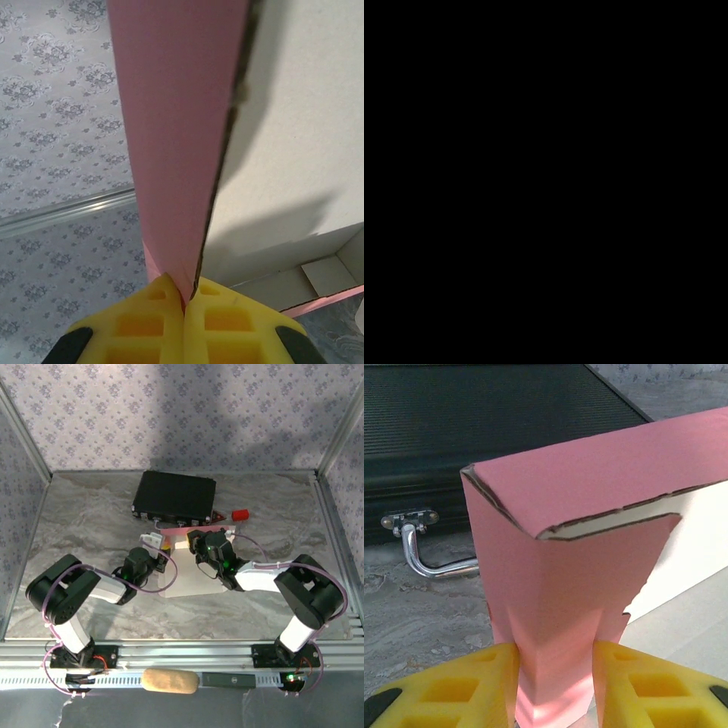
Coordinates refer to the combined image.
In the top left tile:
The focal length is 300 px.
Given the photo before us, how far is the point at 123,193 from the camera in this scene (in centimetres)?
81.0

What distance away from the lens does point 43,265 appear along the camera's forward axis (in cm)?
71.3

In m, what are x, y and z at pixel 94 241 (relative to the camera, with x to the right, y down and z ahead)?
(-0.223, 0.152, 0.754)

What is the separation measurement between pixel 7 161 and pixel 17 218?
21.6cm

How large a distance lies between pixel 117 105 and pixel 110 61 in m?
0.094

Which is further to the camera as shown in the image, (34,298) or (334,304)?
(34,298)

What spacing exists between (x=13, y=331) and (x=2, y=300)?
0.076 meters

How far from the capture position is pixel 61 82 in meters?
0.489

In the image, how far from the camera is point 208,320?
0.071 metres

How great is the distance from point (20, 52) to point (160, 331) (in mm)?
478

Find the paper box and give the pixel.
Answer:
(173, 113)

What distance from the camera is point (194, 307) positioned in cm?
7.2

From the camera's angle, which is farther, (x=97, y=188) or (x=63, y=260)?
(x=97, y=188)

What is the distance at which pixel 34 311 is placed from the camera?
2.157ft

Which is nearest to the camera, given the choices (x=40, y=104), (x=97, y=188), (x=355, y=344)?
(x=355, y=344)

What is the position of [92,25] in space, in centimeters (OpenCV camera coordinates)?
(-13.1, -22.9, 42.9)

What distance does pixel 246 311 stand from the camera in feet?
0.231

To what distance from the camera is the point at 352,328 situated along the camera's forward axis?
0.672 feet
